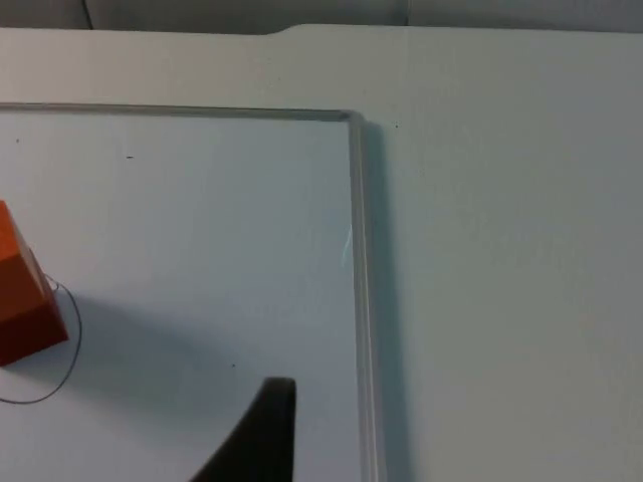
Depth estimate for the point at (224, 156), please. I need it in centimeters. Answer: The point at (224, 156) sits about 56.0 centimeters away.
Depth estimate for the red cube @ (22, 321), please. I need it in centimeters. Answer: The red cube @ (22, 321) sits about 39.0 centimeters away.
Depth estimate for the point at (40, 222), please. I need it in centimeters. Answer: The point at (40, 222) sits about 50.0 centimeters away.
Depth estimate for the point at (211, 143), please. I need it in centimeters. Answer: The point at (211, 143) sits about 57.2 centimeters away.
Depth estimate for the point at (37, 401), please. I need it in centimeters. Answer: The point at (37, 401) sits about 39.9 centimeters away.
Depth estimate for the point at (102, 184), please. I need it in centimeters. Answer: The point at (102, 184) sits about 53.2 centimeters away.
